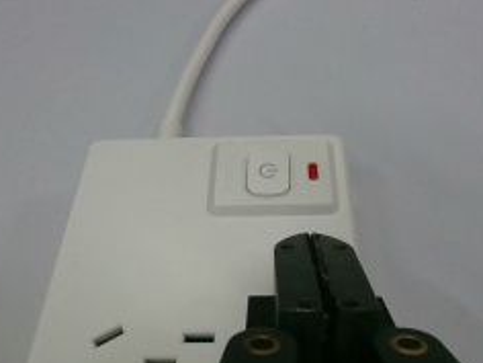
Prompt: Which direction should the switch be nudged, left or right, to bring it sideways toward the power strip in the picture?
Response: left

Prompt: To push the power strip toward the switch, which side of the power strip does my hand go on, right or left, from the camera's view?
Response: left

